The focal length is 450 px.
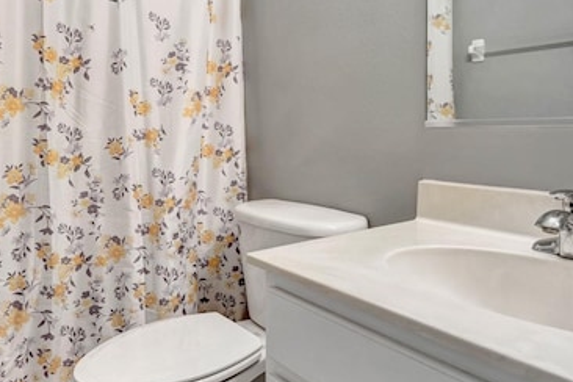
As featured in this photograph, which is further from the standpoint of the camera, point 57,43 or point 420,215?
point 57,43

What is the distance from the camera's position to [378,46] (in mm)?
1201

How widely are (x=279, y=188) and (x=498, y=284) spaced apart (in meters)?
0.87

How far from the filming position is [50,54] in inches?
51.0

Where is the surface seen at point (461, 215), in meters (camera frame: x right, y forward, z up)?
(0.39, 1.03, -0.05)

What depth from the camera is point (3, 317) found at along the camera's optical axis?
50.7 inches

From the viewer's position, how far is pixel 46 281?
4.44 feet

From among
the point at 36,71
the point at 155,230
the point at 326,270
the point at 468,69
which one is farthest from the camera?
the point at 155,230

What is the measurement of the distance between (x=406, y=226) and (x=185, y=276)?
86 centimetres

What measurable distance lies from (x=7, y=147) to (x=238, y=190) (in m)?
0.75

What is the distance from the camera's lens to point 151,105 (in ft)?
4.82

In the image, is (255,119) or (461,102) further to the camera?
(255,119)

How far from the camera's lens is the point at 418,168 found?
1138 millimetres

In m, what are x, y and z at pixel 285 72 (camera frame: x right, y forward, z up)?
(0.00, 1.51, 0.40)

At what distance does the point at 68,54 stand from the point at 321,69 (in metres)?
0.76

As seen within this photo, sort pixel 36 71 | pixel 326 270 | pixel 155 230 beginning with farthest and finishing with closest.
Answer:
pixel 155 230 > pixel 36 71 > pixel 326 270

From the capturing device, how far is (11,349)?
1.31 metres

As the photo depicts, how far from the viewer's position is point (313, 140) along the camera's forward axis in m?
1.42

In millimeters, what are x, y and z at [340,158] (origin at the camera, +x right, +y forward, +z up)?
(158, 1336, 95)

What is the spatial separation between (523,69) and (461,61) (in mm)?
142

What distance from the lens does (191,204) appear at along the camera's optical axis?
1.60m

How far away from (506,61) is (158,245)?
115cm

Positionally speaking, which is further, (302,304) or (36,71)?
(36,71)
